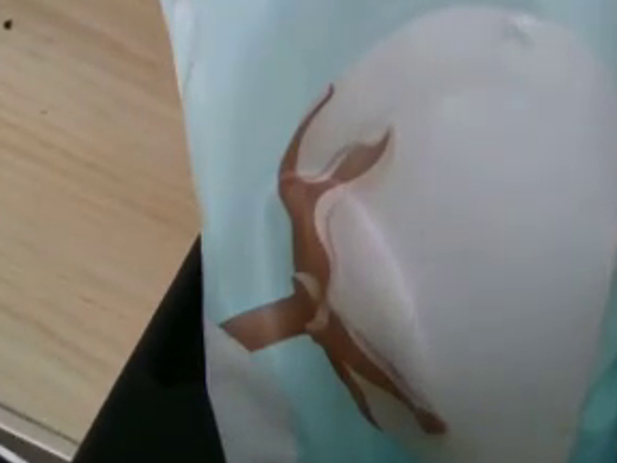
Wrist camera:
distance camera pixel column 112, row 178
Answer in a sentence. Pixel column 112, row 178 appears at a camera distance of 21.9 centimeters.
Find the depth of pixel column 71, row 344. Answer in a sentence. Judging by eye, pixel column 71, row 344 is 20.7 centimeters from the camera.
How far off is pixel column 46, row 140 from whoever took this picture? Answer in a sentence. Seen from the camera, pixel column 46, row 140 lies at a depth of 22.1 centimeters.
depth of pixel column 28, row 271
Answer in a sentence. In camera coordinates, pixel column 28, row 271 has a depth of 21.1 centimeters.
Find the depth of pixel column 24, row 219. Answer in a sentence. The distance from the camera to pixel column 24, row 219 is 21.5 centimeters.
What's the depth of pixel column 116, row 228 in this frame? Answer in a sentence. The camera depth at pixel column 116, row 228 is 21.5 centimeters.
